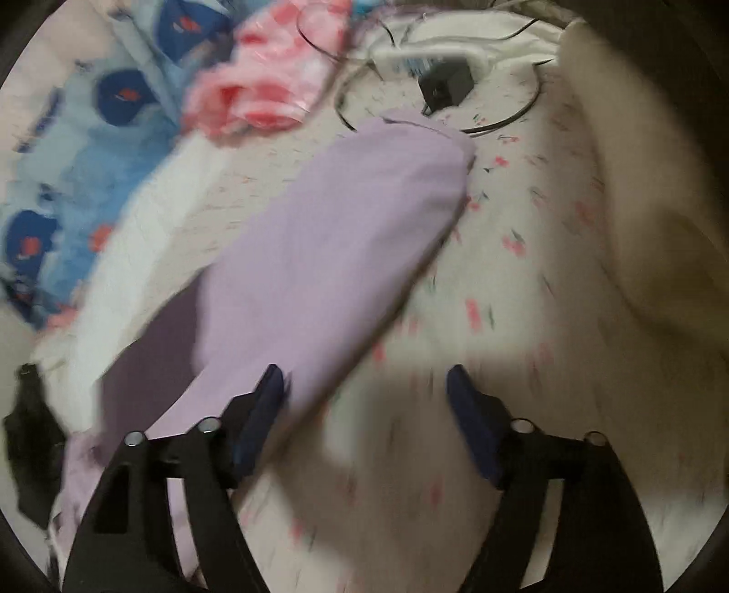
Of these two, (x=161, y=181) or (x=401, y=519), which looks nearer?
(x=401, y=519)

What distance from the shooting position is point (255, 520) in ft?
0.438

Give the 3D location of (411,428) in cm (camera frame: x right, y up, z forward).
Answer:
(2.4, -6.3, 12.7)

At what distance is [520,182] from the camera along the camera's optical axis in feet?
0.518

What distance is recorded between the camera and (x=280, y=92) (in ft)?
1.021

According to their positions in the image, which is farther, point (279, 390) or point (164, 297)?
point (164, 297)

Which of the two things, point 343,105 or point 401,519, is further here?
point 343,105

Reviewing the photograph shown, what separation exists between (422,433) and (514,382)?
5.0 cm

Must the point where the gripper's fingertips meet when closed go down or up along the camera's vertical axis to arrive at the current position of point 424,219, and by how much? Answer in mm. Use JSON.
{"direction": "up", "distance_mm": 81}

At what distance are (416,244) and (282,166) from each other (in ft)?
0.701

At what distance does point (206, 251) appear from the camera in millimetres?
282

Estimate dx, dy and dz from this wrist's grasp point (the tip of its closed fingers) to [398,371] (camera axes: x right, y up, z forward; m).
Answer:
(0.018, 0.000, 0.014)

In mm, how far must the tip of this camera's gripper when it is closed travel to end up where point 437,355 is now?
39

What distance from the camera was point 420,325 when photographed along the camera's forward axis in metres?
0.149

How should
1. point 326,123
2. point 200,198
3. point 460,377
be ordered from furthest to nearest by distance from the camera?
point 200,198
point 326,123
point 460,377

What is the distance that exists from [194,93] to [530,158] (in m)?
0.519

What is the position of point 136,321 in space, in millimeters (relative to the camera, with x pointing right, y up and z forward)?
(-348, -34, 335)

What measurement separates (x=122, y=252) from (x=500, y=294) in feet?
2.102

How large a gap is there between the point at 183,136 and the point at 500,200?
841 mm

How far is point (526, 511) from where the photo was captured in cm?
4.1

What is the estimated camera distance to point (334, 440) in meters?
0.141

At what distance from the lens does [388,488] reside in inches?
4.61

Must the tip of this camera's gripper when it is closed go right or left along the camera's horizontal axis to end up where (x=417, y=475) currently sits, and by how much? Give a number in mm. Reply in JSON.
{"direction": "right", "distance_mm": 25}

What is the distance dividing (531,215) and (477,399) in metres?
0.123

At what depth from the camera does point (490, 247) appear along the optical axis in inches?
5.90

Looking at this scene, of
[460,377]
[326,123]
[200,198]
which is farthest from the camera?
[200,198]

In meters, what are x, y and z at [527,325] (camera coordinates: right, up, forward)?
(0.082, -0.013, 0.124)
